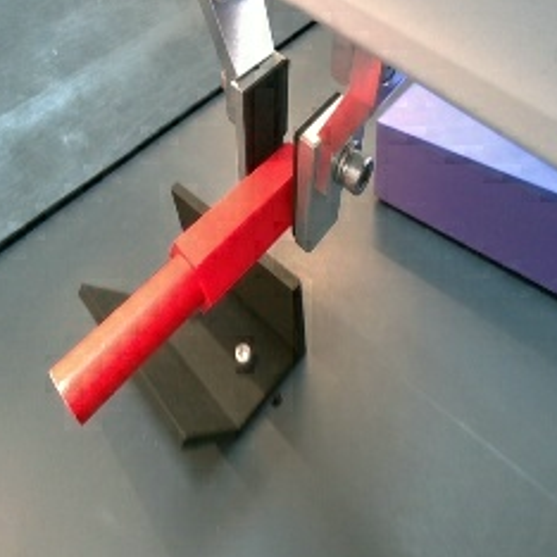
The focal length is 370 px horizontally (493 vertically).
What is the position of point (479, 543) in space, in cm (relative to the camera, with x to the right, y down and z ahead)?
(9.0, 8.9, 16.7)

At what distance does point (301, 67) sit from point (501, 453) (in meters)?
0.378

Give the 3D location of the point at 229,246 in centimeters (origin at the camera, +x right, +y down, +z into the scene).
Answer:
(-1.7, -0.9, 13.1)

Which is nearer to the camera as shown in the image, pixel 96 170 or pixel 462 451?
pixel 462 451

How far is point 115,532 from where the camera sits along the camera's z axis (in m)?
0.188

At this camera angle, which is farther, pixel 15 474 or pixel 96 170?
pixel 96 170

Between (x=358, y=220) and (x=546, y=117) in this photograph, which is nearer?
(x=546, y=117)

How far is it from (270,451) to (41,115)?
1.089 ft

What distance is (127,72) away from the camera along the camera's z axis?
0.394m

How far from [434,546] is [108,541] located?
0.159 m

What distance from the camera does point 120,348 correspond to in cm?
11.8

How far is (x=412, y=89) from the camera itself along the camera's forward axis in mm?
281

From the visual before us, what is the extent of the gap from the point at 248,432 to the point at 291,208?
108 millimetres

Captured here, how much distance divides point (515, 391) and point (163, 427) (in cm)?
19.8

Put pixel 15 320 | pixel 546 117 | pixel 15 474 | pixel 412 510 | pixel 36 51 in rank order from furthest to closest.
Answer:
pixel 36 51 > pixel 15 320 > pixel 15 474 > pixel 412 510 > pixel 546 117

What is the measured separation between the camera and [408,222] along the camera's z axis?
28.4cm

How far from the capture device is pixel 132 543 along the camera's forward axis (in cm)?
18.4

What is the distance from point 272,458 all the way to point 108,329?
113 mm

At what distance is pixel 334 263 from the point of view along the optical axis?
271 millimetres

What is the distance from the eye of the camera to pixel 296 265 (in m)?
0.274

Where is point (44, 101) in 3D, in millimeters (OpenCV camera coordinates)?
(-231, -131, 355)

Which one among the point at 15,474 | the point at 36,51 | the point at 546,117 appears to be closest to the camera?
the point at 546,117

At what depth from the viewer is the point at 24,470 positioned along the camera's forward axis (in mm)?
212
